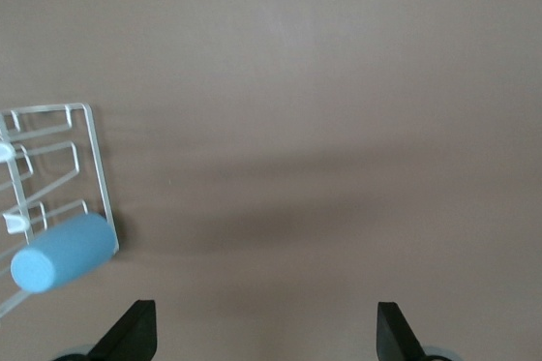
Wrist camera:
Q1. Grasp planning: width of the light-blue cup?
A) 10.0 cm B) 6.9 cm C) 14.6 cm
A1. B

